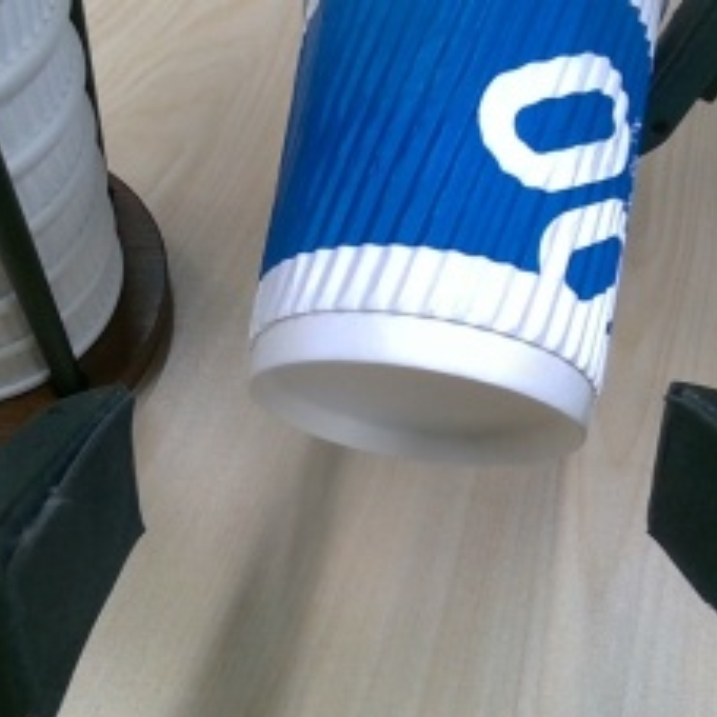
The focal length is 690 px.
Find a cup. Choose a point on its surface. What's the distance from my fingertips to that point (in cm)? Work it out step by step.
Where the fingertips would meet: pixel (391, 418), depth ≈ 11.2 cm
Cup: pixel (437, 295), depth ≈ 9.1 cm
Ahead = object depth − fingertip depth = 9.1 − 11.2 = -2.1 cm
Right of the fingertips ≈ 0.4 cm
Down from the fingertips ≈ -1.8 cm
Distance = √(ahead² + right² + down²) = √((-2.1)² + 0.4² + (-1.8)²) = 2.8 cm
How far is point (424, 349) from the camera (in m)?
0.090
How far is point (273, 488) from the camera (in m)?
0.173
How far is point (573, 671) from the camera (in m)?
0.161
